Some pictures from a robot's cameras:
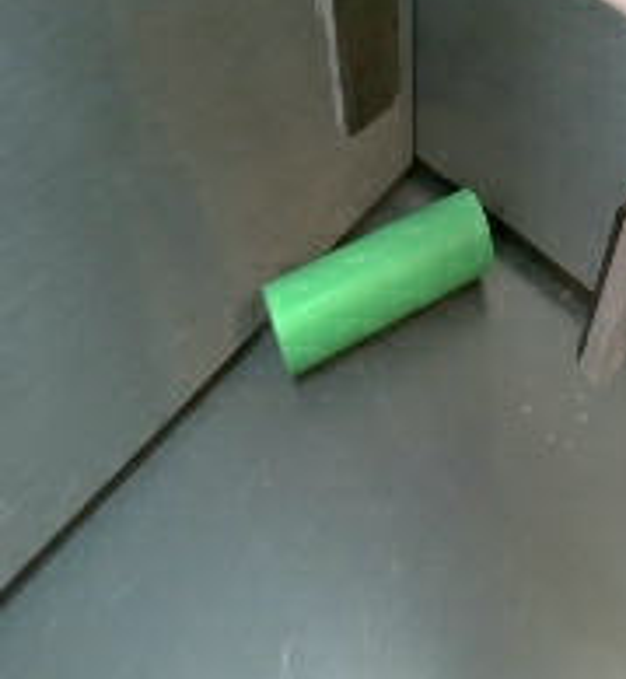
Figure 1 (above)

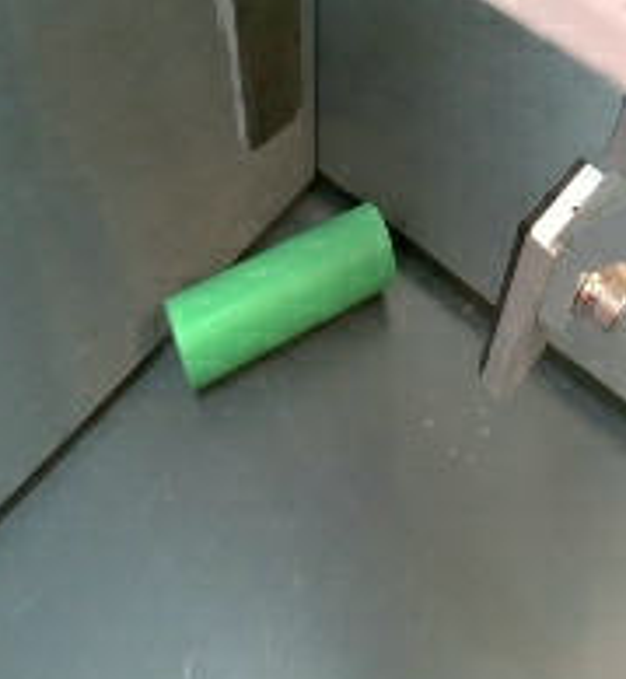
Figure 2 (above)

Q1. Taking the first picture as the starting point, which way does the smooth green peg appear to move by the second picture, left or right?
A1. Left

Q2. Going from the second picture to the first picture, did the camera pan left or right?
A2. Left

